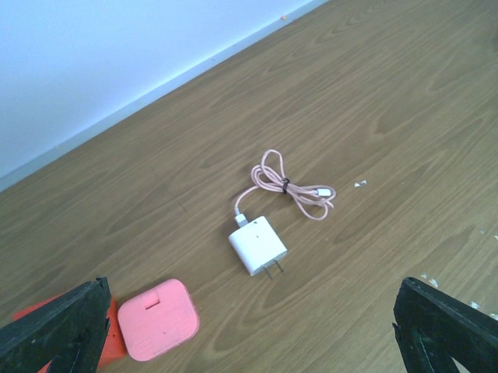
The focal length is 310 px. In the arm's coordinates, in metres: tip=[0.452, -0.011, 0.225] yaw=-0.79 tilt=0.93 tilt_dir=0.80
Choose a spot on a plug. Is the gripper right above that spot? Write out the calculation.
Plug: at (260, 249)
Where the gripper would land: (256, 332)
Error right in the picture ≈ 0.006 m
Error up in the picture ≈ 0.071 m
Picture right, in the arm's axes = (cos(yaw), sin(yaw)) = (cos(-0.79), sin(-0.79)) = (0.704, -0.710)
Picture up, in the arm's axes = (-sin(yaw), cos(yaw)) = (0.710, 0.704)
Move = error right × picture right + error up × picture up = 0.006 × (0.704, -0.710) + 0.071 × (0.710, 0.704) = (0.055, 0.046) m
New position = tip + move = (0.452, -0.011) + (0.055, 0.046) = (0.507, 0.035) m
Length of the move = √(0.055² + 0.046²) = 0.072 m
Lined up (within 0.02 m)? 0.072 ≥ 0.02, so no
